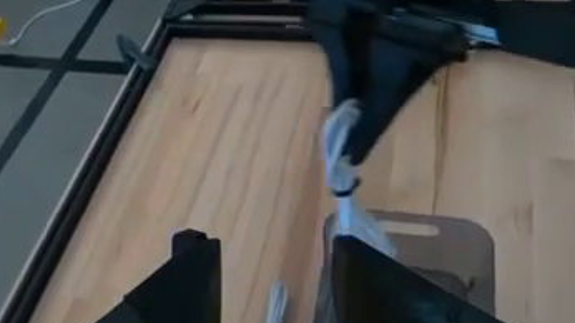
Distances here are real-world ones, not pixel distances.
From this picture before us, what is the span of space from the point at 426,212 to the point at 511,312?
12.7 centimetres

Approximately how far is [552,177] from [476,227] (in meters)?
0.178

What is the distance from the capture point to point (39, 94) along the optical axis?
2198 mm

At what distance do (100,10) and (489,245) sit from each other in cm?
246.4

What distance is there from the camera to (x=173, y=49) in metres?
0.805

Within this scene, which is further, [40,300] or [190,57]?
[190,57]

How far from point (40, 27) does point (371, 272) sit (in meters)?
2.782

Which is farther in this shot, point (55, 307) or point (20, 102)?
point (20, 102)

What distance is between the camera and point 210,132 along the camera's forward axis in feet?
2.260

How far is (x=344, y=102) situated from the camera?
0.970ft

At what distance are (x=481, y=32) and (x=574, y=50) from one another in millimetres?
38

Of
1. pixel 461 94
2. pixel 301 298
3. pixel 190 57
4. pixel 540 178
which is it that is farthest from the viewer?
pixel 190 57

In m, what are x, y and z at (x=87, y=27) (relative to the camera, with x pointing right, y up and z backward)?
(-0.944, 0.629, -2.457)

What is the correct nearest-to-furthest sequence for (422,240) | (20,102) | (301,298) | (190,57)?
1. (422,240)
2. (301,298)
3. (190,57)
4. (20,102)

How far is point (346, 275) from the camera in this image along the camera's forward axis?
0.319ft

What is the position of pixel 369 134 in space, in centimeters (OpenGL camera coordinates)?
(4.3, 1.5, -29.6)

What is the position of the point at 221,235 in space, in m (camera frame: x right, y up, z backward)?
(-0.074, -0.082, -0.590)

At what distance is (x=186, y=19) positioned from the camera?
822 mm

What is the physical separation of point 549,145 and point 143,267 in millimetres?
465

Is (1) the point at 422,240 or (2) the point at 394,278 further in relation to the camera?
(1) the point at 422,240

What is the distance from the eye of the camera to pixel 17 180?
190.1cm

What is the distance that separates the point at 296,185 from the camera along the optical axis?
0.621 meters

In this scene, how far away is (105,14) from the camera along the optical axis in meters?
2.513
